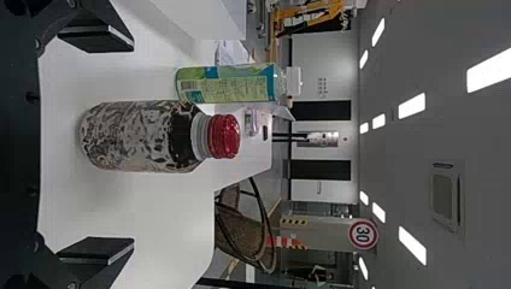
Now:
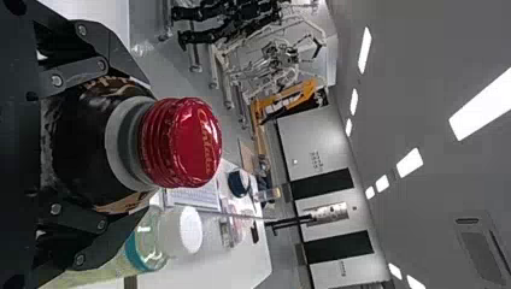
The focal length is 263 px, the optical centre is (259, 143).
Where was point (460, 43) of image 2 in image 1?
out of view
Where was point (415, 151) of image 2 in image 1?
[421, 95]
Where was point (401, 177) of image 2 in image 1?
[399, 118]
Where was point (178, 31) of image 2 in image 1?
out of view
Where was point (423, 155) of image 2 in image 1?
[427, 102]
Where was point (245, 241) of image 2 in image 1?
[259, 135]
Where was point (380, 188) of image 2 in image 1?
[375, 125]
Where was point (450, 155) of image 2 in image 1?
[452, 106]
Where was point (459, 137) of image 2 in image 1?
[470, 90]
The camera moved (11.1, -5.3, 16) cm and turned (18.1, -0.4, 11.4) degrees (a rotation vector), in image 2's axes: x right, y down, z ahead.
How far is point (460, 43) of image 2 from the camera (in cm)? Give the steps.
Same point in image 1: out of view, so can't triangulate
Estimated depth ≈ 252.0 cm
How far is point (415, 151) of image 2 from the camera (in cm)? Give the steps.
Same point in image 1: (421, 95)
Lens distortion: small
With the camera's turn undone = (421, 95) rotated by (-18.1, 0.4, -11.4) degrees = (415, 148)
Shift in y = 148 - 151 = -3 px, too small to triangulate
Estimated depth ≈ 383.5 cm
